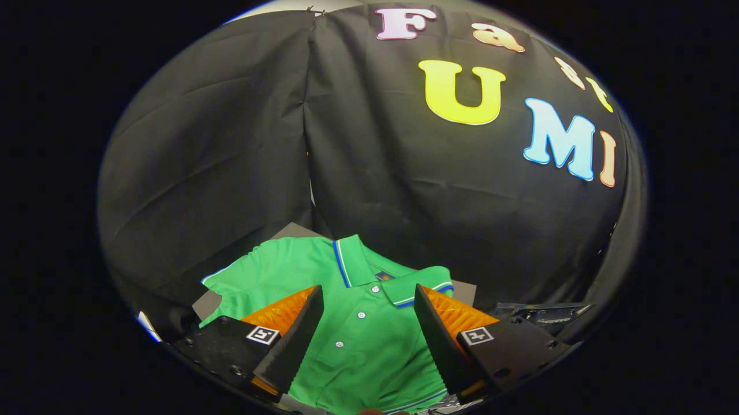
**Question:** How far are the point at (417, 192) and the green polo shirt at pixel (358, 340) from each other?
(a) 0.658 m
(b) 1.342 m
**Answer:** (a)

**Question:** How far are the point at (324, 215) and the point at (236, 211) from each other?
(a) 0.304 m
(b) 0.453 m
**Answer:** (b)

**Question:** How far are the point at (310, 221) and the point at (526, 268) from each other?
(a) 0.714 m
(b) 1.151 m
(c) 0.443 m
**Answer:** (b)

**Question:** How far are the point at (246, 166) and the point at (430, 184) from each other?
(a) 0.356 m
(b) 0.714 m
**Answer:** (b)

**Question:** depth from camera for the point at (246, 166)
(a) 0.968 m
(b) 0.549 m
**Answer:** (b)

